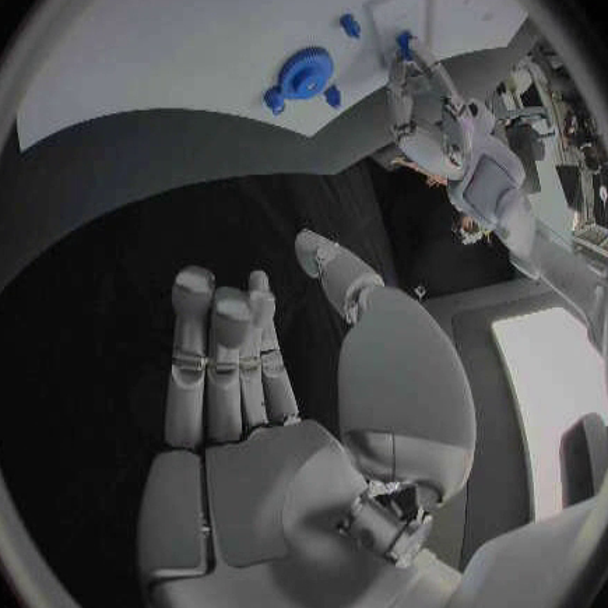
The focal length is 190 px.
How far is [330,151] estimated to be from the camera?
466 mm

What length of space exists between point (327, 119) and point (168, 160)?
257 mm

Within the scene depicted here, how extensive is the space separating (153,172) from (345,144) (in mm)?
471

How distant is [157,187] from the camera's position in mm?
201

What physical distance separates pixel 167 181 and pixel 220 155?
0.276 feet

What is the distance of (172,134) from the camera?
0.140m

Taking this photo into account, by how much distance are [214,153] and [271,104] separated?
4.43 inches

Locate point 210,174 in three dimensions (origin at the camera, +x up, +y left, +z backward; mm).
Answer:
(178, 157, -269)

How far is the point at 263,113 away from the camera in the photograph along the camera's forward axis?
19.1 cm

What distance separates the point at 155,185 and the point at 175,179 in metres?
0.032

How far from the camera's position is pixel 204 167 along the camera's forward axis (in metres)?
0.239

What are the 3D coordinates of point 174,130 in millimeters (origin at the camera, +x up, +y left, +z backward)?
(146, 133, -137)

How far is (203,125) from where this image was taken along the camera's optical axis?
0.517 ft

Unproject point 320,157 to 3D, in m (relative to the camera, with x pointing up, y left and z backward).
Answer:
(0.334, -0.049, -0.477)

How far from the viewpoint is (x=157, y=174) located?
0.580 feet

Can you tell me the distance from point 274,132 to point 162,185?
183 mm

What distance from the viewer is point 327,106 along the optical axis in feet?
0.769

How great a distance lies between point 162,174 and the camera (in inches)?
7.27
